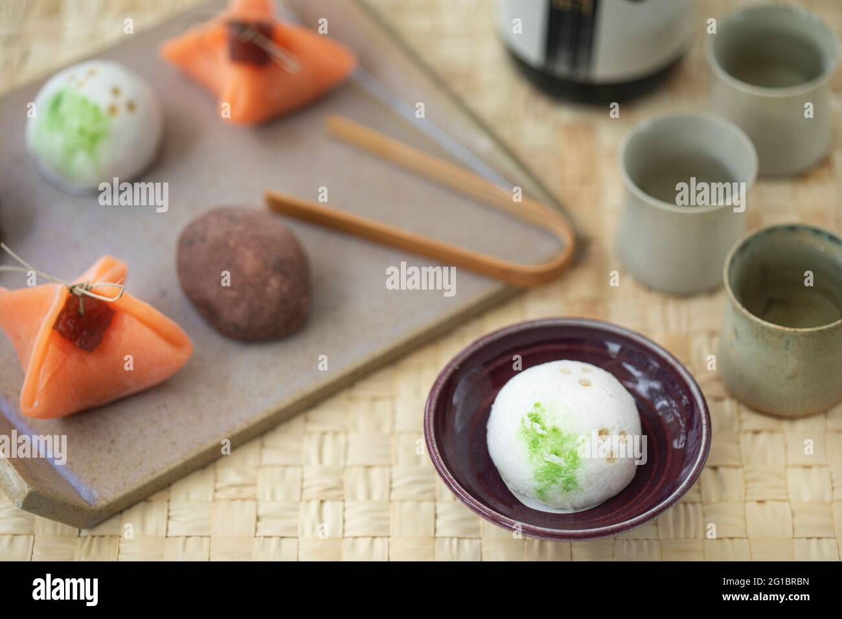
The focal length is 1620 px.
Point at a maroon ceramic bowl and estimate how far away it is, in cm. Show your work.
Location: (603, 351)
Opposite edges: (424, 417), (710, 429)
Apparent size = √((710 − 424)² + (429 − 417)²) = 286 px
Real size ≈ 9.7 cm
Distance from the camera = focal length × real size ÷ apparent size = 1620 × 9.7 ÷ 286 = 54.9 cm
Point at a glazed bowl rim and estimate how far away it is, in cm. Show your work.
Location: (542, 529)
Opposite edges: (426, 428), (709, 436)
Apparent size = √((709 − 426)² + (436 − 428)²) = 283 px
Real size ≈ 9.3 cm
Distance from the camera = focal length × real size ÷ apparent size = 1620 × 9.3 ÷ 283 = 53.2 cm
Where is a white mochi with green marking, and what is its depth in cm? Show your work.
Location: (561, 436)
Opposite edges: (539, 366), (586, 509)
Apparent size = √((586 − 539)² + (509 − 366)²) = 151 px
Real size ≈ 4.9 cm
Distance from the camera = focal length × real size ÷ apparent size = 1620 × 4.9 ÷ 151 = 52.6 cm
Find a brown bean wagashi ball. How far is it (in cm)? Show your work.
Location: (244, 274)
Opposite edges: (195, 220), (296, 329)
Apparent size = √((296 − 195)² + (329 − 220)²) = 149 px
Real size ≈ 5.4 cm
Distance from the camera = focal length × real size ÷ apparent size = 1620 × 5.4 ÷ 149 = 58.7 cm
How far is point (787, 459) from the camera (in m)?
0.568
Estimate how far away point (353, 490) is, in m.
0.569
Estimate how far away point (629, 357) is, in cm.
56.2
